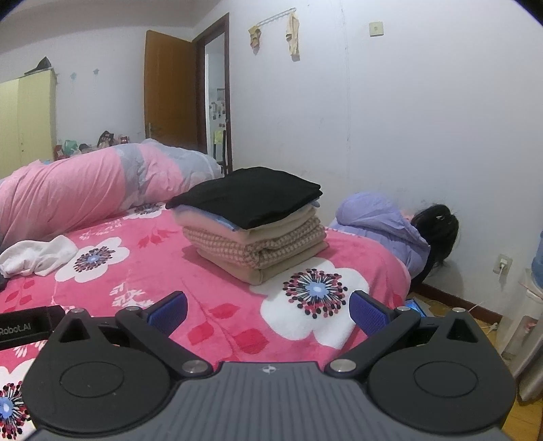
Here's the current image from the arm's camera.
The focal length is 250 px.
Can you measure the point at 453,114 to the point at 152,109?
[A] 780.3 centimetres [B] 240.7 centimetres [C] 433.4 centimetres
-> B
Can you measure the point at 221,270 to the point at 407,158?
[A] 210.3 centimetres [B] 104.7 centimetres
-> B
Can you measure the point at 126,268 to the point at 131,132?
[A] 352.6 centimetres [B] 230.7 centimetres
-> B
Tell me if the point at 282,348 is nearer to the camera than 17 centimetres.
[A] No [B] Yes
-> A
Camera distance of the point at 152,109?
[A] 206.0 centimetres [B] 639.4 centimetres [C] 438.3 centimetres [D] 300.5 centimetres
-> A
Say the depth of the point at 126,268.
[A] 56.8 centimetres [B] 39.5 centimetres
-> A
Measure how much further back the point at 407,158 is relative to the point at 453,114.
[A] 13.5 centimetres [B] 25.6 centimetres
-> B
